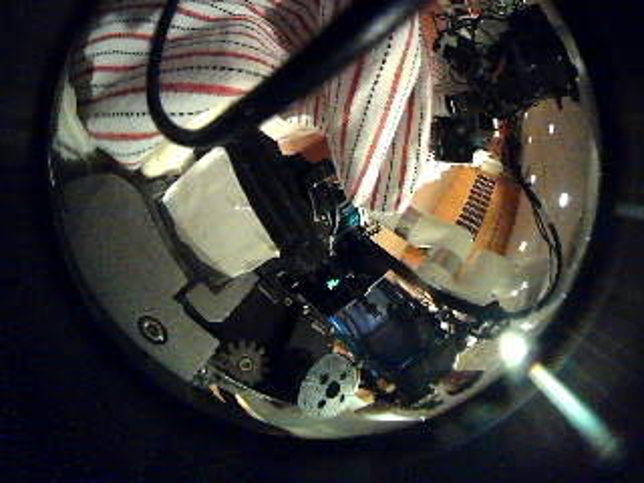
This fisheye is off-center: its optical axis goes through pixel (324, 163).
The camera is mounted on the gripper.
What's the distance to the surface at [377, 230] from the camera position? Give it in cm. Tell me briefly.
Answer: Around 51.5 cm.
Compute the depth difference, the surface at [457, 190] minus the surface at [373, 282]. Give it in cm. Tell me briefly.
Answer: About 350.0 cm further away.
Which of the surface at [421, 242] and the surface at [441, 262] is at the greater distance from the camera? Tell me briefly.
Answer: The surface at [421, 242] lies farther out.
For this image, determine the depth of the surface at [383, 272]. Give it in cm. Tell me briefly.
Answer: Its depth is about 36.0 cm.
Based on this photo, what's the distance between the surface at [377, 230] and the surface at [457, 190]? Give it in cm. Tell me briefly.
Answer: About 531.3 cm, straight-line.
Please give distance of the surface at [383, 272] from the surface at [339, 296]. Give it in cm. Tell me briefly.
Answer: 14.5 cm or so.
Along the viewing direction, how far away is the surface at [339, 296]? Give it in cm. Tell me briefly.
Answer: Around 34.3 cm.
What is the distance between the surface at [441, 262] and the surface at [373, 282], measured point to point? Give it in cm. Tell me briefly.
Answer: Around 19.3 cm.
